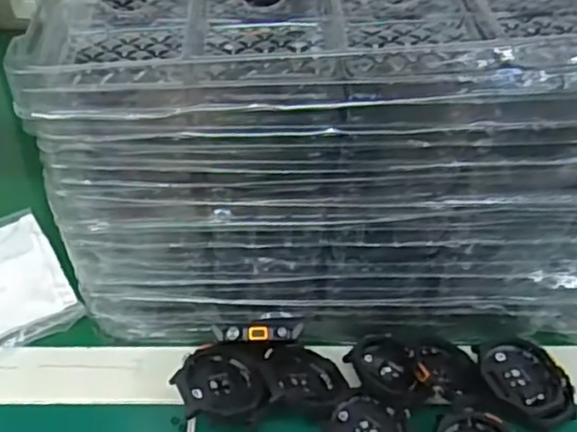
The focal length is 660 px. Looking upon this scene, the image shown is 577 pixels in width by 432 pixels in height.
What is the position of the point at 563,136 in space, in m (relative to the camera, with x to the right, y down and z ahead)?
(0.132, -0.038, 0.325)

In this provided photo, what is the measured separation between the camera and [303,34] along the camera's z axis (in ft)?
1.094

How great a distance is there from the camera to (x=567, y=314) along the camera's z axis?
16.69 inches

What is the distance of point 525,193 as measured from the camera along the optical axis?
0.358m

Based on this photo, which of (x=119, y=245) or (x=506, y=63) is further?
(x=119, y=245)

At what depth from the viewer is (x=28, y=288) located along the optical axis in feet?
1.482

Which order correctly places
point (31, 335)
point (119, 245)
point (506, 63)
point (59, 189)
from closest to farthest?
1. point (506, 63)
2. point (59, 189)
3. point (119, 245)
4. point (31, 335)

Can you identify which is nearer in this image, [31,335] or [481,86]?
[481,86]

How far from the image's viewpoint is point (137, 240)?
0.368 meters

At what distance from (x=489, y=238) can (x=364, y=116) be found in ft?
0.380

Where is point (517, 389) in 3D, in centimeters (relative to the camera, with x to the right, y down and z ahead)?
(13.7, 10.4, 39.8)

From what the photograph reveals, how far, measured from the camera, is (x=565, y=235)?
382 mm

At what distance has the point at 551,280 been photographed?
0.402m

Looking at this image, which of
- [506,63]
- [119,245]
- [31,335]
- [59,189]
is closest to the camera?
[506,63]

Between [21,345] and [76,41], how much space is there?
0.200 metres

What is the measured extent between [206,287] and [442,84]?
18.7cm

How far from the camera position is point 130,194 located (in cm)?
34.7

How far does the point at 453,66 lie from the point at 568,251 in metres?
0.150

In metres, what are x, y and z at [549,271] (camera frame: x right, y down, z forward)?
(0.155, 0.033, 0.399)

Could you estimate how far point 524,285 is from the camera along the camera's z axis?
15.99 inches

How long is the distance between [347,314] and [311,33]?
0.623 ft

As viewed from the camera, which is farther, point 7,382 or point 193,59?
point 7,382

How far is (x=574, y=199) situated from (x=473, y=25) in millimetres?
111
